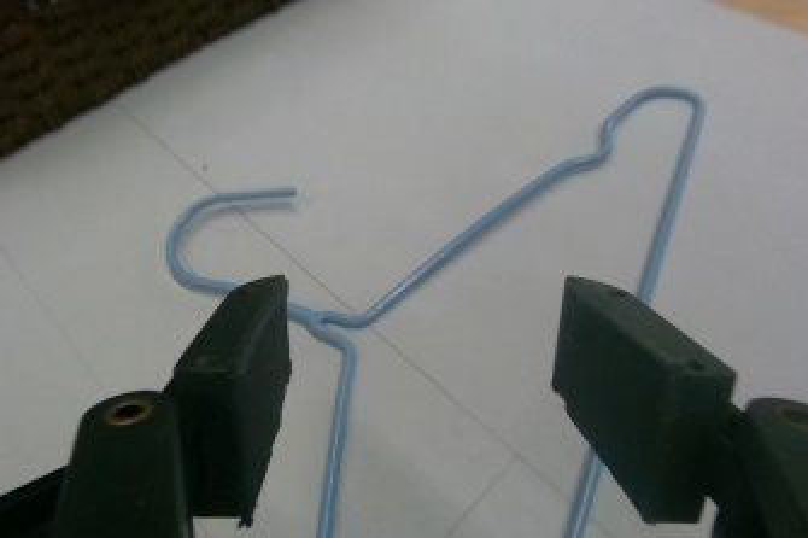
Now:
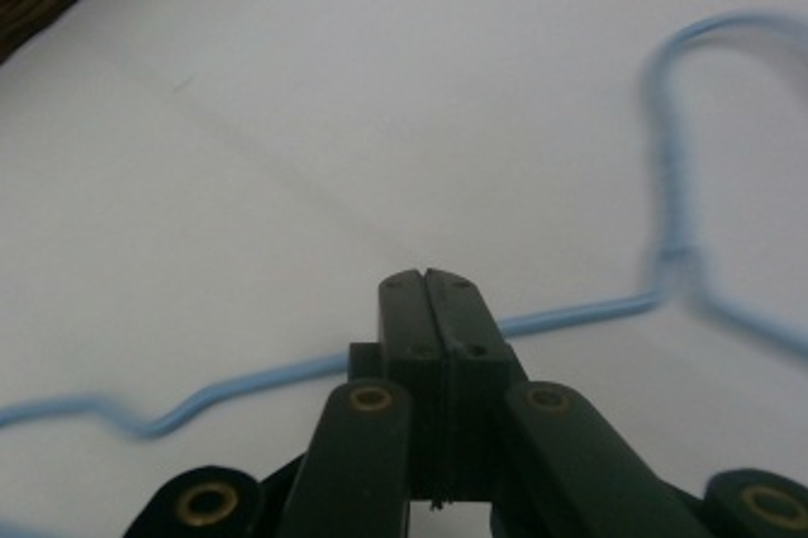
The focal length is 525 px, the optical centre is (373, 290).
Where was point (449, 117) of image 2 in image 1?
[406, 217]
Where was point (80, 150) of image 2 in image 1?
[115, 206]
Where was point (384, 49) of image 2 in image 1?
[363, 161]
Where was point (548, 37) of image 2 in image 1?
[484, 168]
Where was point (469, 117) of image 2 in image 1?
[420, 218]
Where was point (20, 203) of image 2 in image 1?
[59, 241]
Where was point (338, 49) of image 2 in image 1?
[329, 156]
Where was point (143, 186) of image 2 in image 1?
[163, 240]
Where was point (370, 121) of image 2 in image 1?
[346, 213]
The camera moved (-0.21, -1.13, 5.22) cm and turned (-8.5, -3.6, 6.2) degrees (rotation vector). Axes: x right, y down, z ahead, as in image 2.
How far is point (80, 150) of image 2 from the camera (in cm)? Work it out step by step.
In image 1: (115, 206)
Lens distortion: small
Without the rotation = (115, 206) rotated by (8.5, 3.6, -6.2) degrees = (136, 155)
Disparity in x = 136 − 80 = 56 px
Pixels from centre = 136 − 373 = -237 px
Depth = (focal length × move right − pixels from centre × move ahead) ÷ disparity = (525 × (-0.21) − (-237) × 5.22) ÷ 56 = (-110.25 − (-1237.14)) ÷ 56 = 1126.89 ÷ 56 = 20.1 cm
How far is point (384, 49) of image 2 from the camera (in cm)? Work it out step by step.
In image 1: (363, 161)
Lens distortion: small
Without the rotation = (363, 161) rotated by (8.5, 3.6, -6.2) degrees = (377, 75)
Disparity in y = 75 − 49 = 26 px
Pixels from centre = 75 − 290 = -215 px
Depth = (focal length × move down − pixels from centre × move ahead) ÷ disparity = (525 × (-1.13) − (-215) × 5.22) ÷ 26 = (-593.25 − (-1122.3)) ÷ 26 = 529.05 ÷ 26 = 20.3 cm
